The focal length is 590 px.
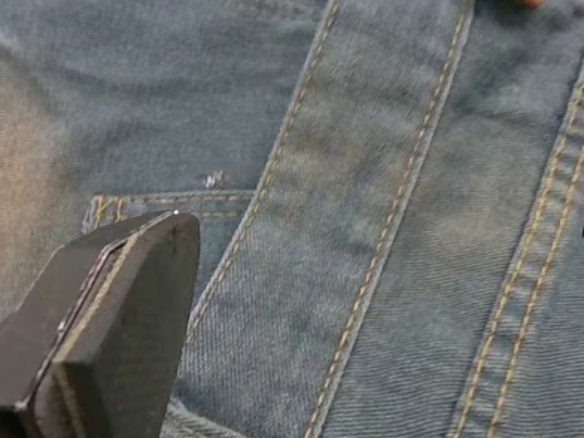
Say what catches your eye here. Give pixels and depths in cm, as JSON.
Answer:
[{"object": "denim shorts", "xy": [367, 243], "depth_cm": 18.8}]

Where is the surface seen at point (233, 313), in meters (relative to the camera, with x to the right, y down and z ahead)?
(-0.017, 0.028, 0.174)

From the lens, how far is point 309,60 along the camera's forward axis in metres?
0.206

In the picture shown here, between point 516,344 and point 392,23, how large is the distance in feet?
0.390

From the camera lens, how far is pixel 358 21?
208 millimetres

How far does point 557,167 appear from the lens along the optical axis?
20.0 centimetres

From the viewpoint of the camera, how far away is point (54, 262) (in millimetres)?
76

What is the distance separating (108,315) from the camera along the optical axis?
67mm

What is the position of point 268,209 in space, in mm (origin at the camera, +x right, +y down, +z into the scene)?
(-7, -3, 190)

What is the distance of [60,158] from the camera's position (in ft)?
0.655

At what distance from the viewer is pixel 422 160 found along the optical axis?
0.199 meters

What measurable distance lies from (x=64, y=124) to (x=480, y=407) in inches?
6.28

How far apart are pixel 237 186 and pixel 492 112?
95 mm

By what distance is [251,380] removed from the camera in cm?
16.7

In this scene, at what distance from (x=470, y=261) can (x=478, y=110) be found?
57mm
